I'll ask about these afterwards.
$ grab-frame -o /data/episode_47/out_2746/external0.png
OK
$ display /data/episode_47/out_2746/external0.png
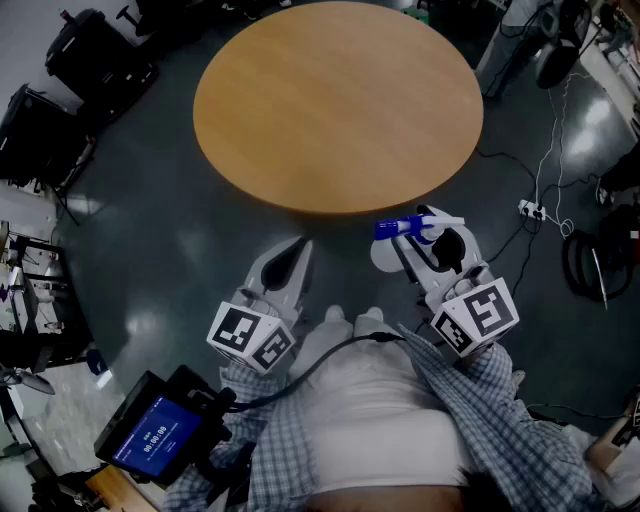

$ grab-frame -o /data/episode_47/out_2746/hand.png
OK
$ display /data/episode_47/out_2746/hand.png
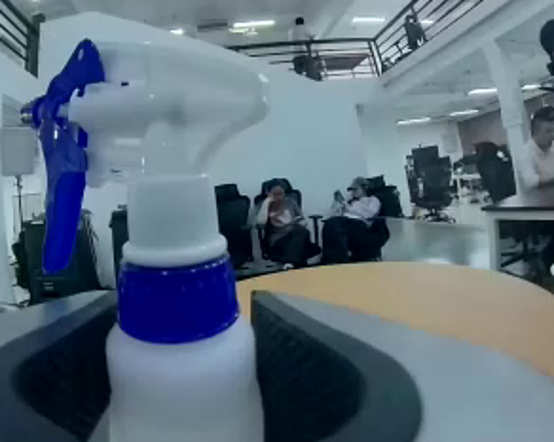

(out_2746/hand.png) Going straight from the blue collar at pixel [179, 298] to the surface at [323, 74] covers 15 feet.
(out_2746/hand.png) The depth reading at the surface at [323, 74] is 13 feet.
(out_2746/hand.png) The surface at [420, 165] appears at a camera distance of 15 feet.
